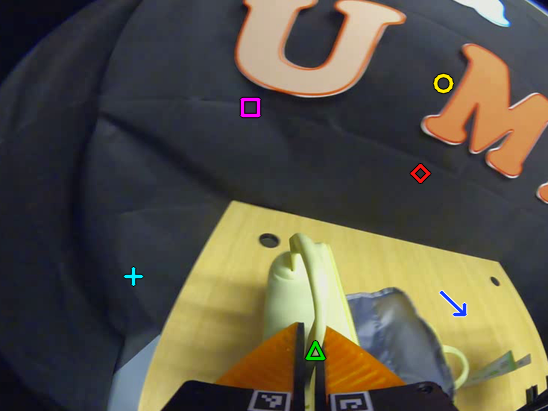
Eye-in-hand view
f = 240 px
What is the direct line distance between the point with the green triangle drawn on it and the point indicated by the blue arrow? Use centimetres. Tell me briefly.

65.1 cm

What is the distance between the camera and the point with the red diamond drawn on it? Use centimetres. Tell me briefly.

50.9 cm.

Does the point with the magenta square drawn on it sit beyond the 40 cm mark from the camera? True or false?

true

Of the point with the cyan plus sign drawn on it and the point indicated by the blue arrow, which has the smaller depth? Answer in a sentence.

The point indicated by the blue arrow is closer.

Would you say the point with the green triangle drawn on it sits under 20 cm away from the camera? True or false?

true

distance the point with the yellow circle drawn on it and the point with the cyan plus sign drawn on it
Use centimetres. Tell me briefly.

122.6 cm

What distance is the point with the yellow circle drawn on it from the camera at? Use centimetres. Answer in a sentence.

It's roughly 35.0 cm from the lens.

